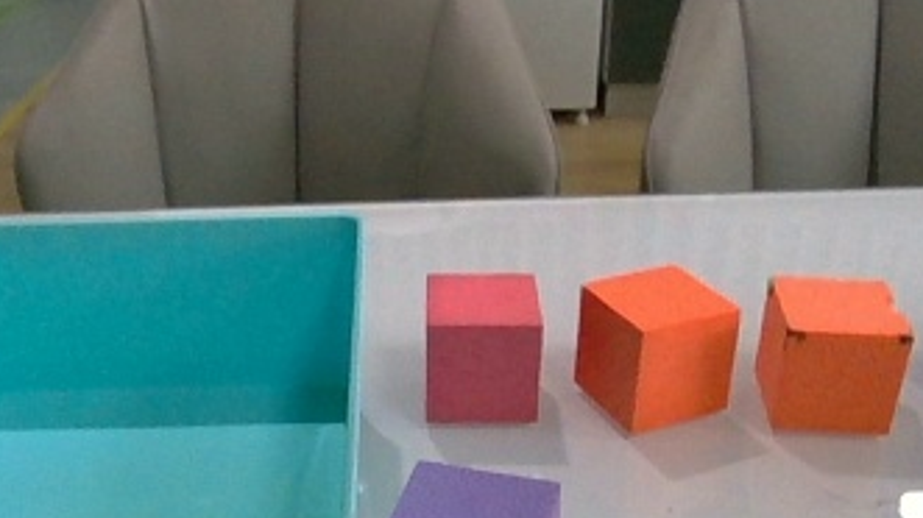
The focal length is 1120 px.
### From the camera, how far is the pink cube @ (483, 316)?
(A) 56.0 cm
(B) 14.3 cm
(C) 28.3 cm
A

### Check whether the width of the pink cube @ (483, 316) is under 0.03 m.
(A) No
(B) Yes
A

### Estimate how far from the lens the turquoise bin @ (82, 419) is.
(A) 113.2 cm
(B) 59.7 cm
B

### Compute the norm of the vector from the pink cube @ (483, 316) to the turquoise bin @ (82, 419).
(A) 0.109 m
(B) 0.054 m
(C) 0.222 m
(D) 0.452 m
C

